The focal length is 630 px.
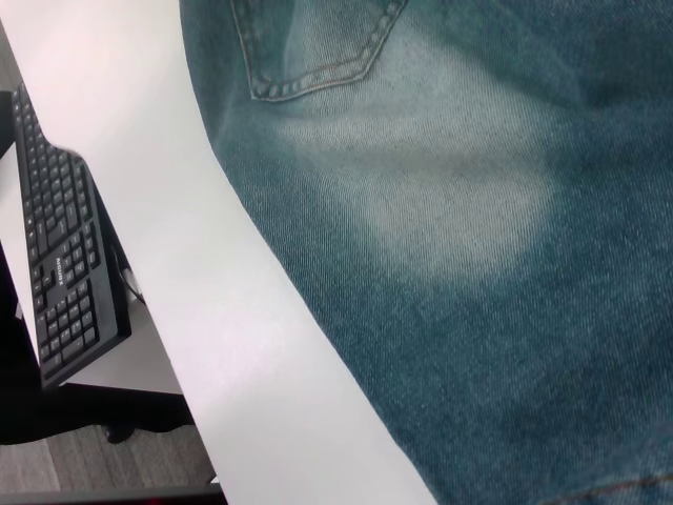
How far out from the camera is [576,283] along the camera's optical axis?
0.213m

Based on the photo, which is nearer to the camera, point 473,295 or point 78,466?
point 473,295

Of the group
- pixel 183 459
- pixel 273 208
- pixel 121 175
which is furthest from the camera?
pixel 183 459

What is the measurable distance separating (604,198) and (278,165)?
0.482 ft

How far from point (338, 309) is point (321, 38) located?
0.128 meters

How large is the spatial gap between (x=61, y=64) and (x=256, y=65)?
20.1cm

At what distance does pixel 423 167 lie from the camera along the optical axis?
25.5 cm

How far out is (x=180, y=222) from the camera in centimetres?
33.9

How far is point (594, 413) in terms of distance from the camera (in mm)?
201

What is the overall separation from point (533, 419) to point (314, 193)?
0.133 metres

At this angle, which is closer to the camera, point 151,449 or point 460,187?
point 460,187

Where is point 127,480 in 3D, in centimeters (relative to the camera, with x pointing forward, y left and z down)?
(129.3, 43.3, 45.4)

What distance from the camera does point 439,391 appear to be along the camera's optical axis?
0.231 meters

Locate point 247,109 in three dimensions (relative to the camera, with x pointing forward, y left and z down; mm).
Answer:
(320, 48, -72)

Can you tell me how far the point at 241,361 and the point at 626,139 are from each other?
182 millimetres

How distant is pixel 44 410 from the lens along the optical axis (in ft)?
2.265

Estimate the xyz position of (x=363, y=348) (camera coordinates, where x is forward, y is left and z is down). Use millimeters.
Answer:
(252, -8, 37)

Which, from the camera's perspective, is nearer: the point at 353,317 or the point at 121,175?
the point at 353,317

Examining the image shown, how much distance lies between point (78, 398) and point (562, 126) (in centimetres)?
64.2

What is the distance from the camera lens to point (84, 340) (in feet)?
2.087

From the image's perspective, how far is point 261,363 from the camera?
0.932ft

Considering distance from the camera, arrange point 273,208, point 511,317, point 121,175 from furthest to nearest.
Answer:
point 121,175
point 273,208
point 511,317

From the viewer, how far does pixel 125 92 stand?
396mm
